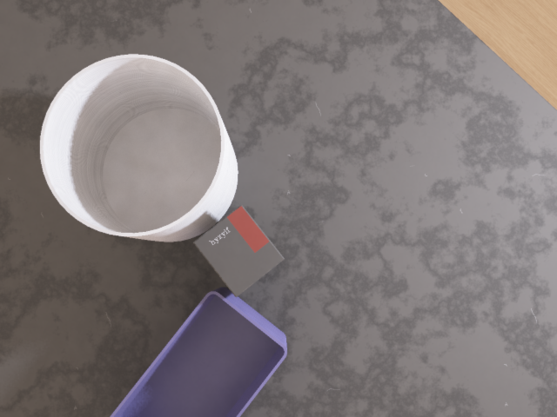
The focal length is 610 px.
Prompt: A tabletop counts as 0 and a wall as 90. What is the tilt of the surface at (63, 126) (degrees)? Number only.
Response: 90

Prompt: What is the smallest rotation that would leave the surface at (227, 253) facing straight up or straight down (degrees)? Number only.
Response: 0

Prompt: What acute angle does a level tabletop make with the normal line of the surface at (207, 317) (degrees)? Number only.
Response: 90

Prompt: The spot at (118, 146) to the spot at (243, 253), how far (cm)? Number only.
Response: 19.1

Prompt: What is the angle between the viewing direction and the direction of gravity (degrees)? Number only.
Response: 5

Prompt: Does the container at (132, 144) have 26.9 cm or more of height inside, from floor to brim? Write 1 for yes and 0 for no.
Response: 0

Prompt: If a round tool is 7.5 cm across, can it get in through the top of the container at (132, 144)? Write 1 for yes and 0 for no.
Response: 1

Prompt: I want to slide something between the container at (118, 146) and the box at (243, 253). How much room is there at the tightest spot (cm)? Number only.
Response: 1.3

